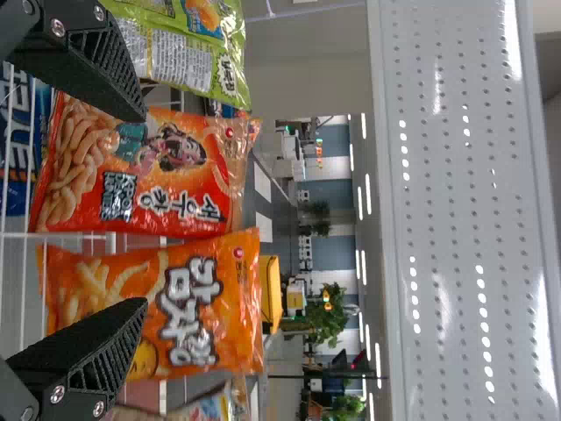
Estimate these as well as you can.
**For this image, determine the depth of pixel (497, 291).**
0.379 m.

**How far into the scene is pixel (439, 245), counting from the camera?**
0.392 m.

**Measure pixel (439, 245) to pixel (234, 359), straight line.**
0.263 m.

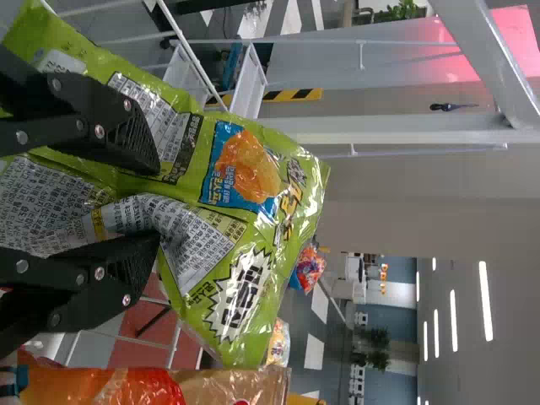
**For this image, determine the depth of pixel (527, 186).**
1.304 m.

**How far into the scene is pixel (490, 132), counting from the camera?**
0.208 m.

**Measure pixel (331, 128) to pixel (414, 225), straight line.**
1.555 m.

